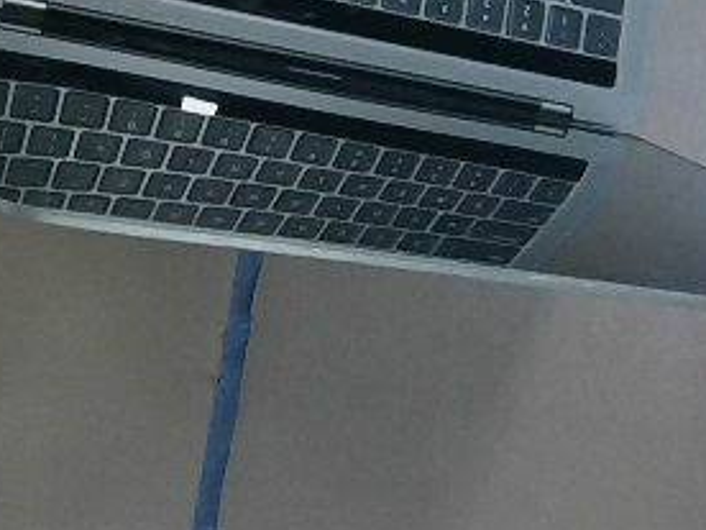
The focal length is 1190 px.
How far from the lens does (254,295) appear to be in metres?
0.45

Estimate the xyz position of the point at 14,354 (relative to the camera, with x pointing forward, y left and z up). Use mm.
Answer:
(413, 119, -32)

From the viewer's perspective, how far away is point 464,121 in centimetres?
46.6

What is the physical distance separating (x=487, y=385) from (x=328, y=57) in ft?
0.51

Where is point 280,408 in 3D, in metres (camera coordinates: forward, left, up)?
(0.464, 0.028, -0.055)

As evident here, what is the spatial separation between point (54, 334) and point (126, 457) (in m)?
0.05

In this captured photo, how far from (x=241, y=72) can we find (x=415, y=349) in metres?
0.14

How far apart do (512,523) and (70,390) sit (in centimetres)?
20.2

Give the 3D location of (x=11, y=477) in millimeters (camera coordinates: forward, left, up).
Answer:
(418, 120, -75)

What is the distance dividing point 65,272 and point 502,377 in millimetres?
192

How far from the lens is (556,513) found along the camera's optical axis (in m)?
0.53

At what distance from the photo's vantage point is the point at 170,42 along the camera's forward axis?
1.370ft

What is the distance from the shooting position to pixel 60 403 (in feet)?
1.39

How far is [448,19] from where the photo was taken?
467 millimetres

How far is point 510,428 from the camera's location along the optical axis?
20.26 inches

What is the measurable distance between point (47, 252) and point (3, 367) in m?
0.04

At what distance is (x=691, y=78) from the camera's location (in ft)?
1.76

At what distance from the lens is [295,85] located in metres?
0.43
